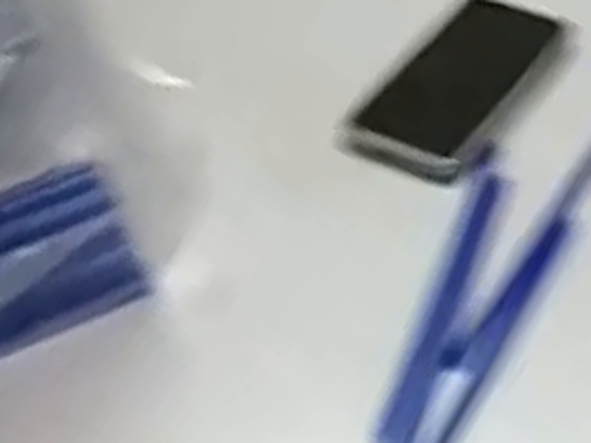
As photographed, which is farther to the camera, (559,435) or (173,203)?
(173,203)

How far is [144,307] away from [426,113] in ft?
0.665

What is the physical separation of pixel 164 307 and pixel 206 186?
0.091 meters

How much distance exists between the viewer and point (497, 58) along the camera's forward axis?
802mm

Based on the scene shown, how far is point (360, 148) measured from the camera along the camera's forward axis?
75.1 cm

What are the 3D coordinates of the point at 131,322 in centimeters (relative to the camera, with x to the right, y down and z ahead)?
(-8.0, 4.9, 66.0)

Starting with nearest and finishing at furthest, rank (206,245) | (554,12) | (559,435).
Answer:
1. (559,435)
2. (206,245)
3. (554,12)

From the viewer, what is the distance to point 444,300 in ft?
2.179

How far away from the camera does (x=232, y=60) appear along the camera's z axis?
76.8 centimetres

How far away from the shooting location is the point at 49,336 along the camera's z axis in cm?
65.1

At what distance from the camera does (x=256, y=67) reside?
769 mm

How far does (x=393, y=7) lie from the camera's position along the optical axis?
818 mm

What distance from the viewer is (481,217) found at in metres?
0.709

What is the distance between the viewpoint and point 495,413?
2.017 ft

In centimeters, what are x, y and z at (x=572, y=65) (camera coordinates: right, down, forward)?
(16.5, -9.3, 80.2)

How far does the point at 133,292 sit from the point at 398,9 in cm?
25.8

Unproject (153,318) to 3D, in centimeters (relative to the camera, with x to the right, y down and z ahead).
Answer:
(-6.9, 4.7, 66.3)

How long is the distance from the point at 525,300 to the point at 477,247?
1.77 inches

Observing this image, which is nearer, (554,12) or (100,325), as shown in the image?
(100,325)

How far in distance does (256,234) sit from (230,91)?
92 millimetres

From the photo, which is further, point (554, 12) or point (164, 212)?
point (554, 12)

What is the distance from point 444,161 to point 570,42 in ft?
0.453

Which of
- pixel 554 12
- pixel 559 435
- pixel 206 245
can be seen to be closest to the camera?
pixel 559 435
